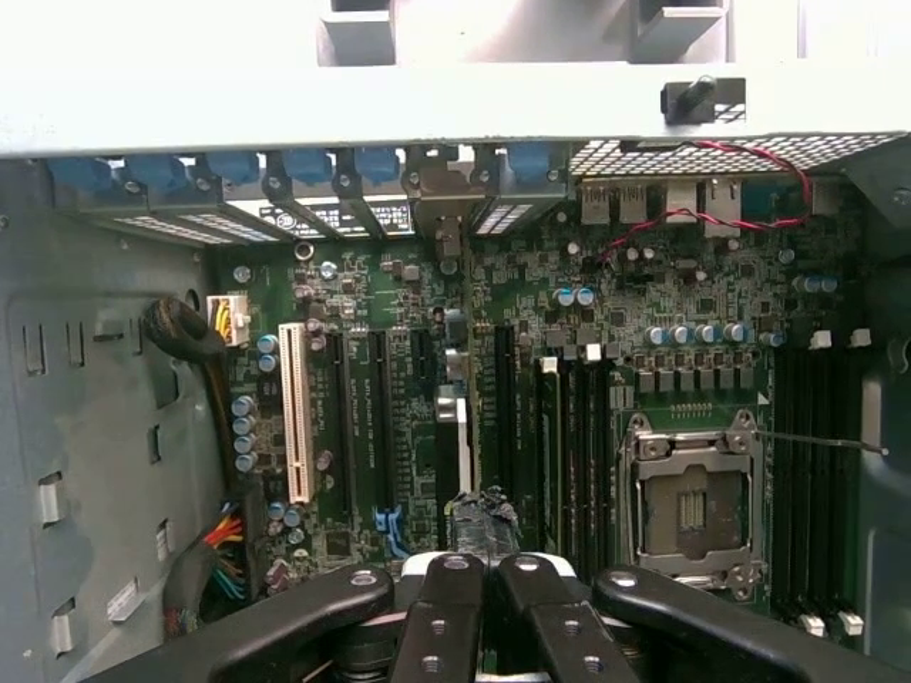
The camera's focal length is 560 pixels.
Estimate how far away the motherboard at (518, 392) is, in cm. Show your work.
Physical size ≈ 28.5 cm
Opposite edges: (229, 382), (793, 403)
Apparent size = √((793 − 229)² + (403 − 382)²) = 564 px
Distance from the camera = focal length × physical size / apparent size = 560 × 28.5 / 564 = 28.3 cm
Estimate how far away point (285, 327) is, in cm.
26.2
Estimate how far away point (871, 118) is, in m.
0.127
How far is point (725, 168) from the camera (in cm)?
23.4
